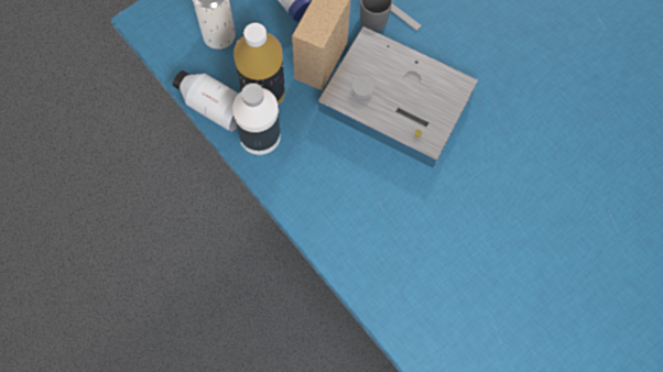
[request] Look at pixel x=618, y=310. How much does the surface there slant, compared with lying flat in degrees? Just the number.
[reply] 0
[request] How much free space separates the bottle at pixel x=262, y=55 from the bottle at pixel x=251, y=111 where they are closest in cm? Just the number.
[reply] 1
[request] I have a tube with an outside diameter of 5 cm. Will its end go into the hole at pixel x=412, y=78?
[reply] no
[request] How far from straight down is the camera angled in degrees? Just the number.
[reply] 18
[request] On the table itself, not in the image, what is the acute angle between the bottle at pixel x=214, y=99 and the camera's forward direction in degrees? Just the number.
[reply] 61
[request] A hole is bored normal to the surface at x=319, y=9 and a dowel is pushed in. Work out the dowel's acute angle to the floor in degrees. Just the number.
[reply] 90
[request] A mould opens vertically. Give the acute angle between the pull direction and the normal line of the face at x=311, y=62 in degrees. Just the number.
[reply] 90
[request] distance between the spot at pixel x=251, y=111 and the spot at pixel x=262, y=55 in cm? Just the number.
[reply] 8
